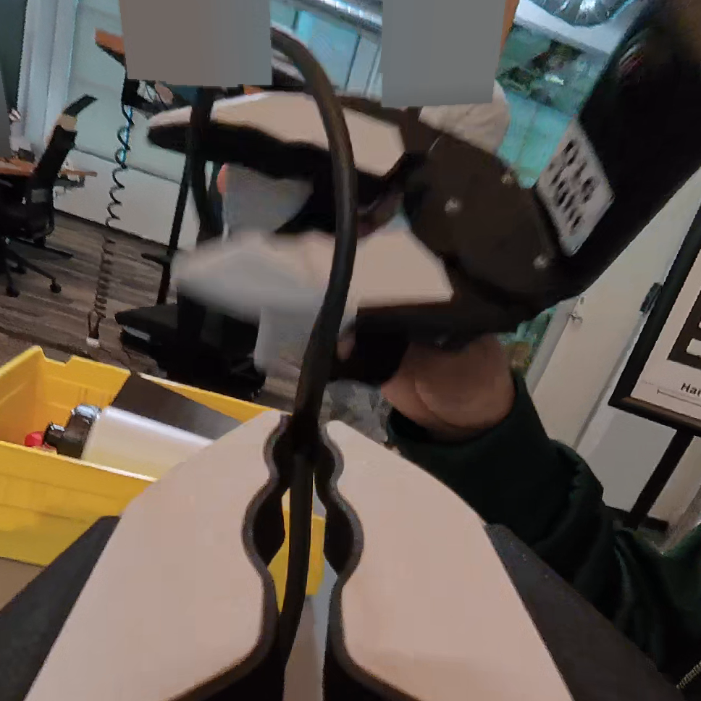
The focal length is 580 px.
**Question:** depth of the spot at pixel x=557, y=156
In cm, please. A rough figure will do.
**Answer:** about 25 cm

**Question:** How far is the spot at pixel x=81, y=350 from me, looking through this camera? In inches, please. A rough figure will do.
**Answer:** about 118 in

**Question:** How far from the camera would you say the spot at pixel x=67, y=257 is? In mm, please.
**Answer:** about 5099 mm

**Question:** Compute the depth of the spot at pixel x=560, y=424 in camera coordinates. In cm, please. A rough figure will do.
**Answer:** about 369 cm

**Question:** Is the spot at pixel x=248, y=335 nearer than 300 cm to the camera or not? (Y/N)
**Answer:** Y

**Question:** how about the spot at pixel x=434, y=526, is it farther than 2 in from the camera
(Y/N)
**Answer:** Y

